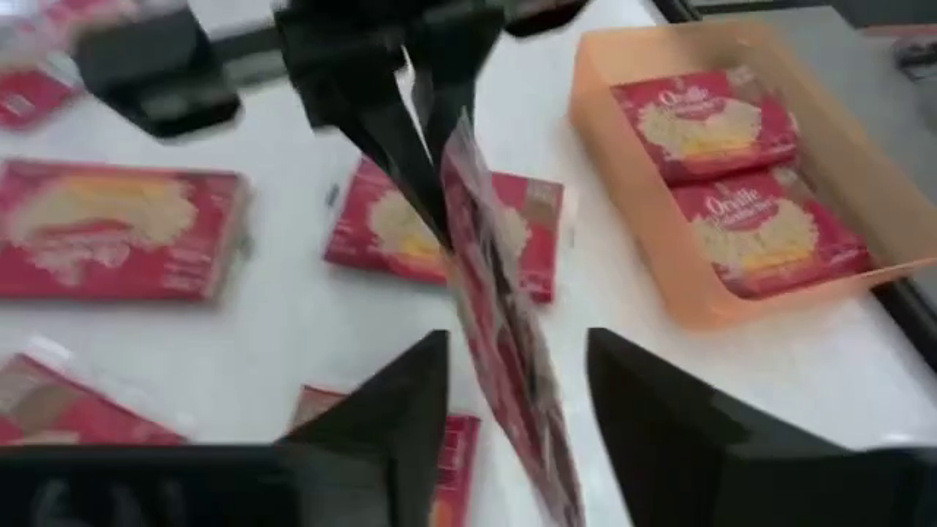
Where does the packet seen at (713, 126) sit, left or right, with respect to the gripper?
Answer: right
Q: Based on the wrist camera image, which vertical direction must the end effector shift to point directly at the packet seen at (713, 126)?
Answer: up
